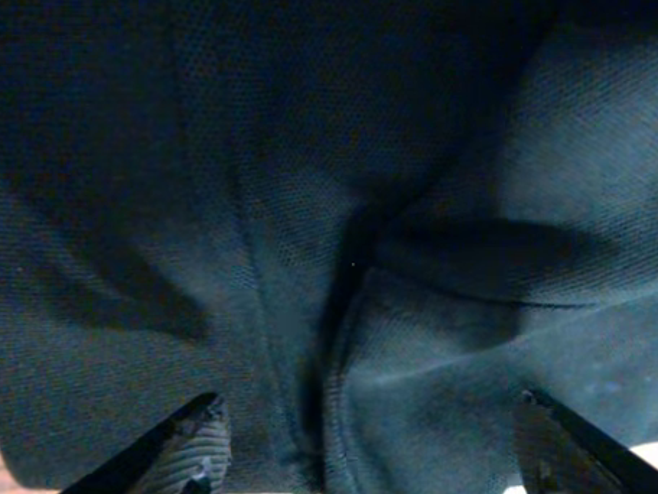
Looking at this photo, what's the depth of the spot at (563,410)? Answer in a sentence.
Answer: The z-distance from the camera to the spot at (563,410) is 3.1 inches.
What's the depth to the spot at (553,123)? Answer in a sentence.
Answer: The range from the camera to the spot at (553,123) is 3.5 inches.
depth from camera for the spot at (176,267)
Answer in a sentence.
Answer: The z-distance from the camera to the spot at (176,267) is 4.0 inches.
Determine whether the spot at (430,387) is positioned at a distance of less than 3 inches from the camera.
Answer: no
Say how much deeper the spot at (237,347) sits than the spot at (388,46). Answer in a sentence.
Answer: Along the optical axis, the spot at (237,347) lies beyond the spot at (388,46) by 1.0 inches.
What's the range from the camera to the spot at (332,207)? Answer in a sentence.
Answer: The camera sees the spot at (332,207) at a depth of 3.9 inches.
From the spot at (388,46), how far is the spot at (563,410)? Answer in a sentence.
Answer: distance from the spot at (388,46) to the spot at (563,410) is roughly 2.9 inches
